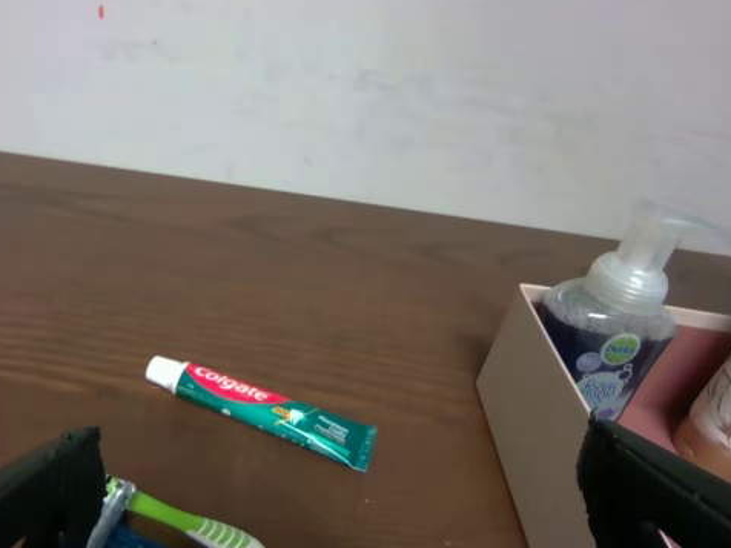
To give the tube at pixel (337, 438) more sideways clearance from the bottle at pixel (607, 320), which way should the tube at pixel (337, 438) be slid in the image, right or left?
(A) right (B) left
(B) left
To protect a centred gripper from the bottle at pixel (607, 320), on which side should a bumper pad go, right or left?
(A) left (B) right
(B) right
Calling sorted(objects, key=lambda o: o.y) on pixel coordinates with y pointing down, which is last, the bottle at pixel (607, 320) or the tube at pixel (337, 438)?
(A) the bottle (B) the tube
(B) the tube
